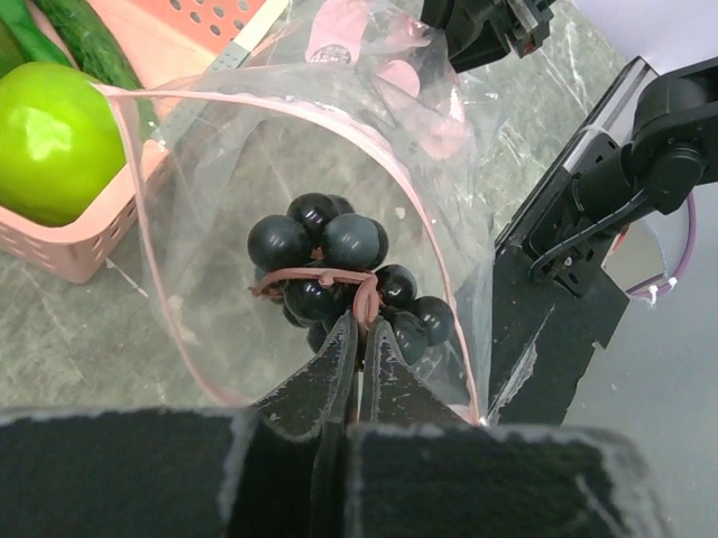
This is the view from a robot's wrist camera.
measured depth of the surface at (416, 417): 0.076 m.
the surface at (637, 196) or the surface at (66, 372) in front: The surface at (66, 372).
distant one of the surface at (587, 117), the surface at (675, 322): The surface at (587, 117).
more remote of the surface at (163, 70) and the surface at (389, 392): The surface at (163, 70).
